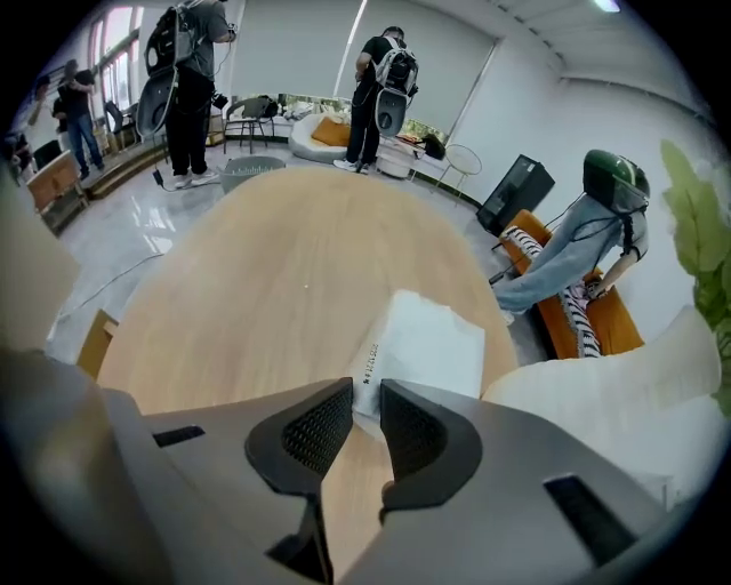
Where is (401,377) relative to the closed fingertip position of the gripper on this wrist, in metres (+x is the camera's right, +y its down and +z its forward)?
(0.030, 0.001, 0.000)

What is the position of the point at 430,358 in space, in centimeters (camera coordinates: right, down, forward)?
(4.5, 4.4, 11.3)

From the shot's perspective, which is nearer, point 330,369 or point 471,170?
point 330,369

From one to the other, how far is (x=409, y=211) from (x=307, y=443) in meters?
0.399

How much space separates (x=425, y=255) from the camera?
0.875ft

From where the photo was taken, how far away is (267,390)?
11.1 centimetres

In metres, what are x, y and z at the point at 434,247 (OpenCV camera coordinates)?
(0.122, -0.086, 0.290)

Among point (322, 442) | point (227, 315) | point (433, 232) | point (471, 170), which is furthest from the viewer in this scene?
point (471, 170)

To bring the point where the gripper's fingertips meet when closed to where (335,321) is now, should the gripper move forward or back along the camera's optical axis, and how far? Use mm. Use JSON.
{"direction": "forward", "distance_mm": 54}

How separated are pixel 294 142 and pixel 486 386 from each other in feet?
8.121

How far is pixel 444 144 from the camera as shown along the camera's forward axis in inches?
74.25

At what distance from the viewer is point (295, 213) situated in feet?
0.788

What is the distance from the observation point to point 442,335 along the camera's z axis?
0.122 m

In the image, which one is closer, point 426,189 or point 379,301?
point 379,301

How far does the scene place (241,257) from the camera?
0.170 metres

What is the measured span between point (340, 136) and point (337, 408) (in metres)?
2.484

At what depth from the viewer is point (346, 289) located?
0.608ft

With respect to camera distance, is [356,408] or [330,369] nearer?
[356,408]

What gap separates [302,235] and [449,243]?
0.891 feet

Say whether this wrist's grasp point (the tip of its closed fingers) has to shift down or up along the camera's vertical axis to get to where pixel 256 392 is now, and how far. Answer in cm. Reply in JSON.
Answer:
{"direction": "down", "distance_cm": 2.0}

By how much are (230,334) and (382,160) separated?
2379 mm

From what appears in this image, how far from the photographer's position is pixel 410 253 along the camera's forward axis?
257 millimetres

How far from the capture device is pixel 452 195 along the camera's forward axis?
230.6cm

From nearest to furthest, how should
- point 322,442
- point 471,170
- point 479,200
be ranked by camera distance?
point 322,442, point 471,170, point 479,200

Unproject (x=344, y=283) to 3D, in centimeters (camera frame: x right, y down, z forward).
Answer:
(-2.4, -1.3, 18.9)

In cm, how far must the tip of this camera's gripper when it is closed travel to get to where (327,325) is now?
6.3

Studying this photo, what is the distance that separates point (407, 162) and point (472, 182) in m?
1.070
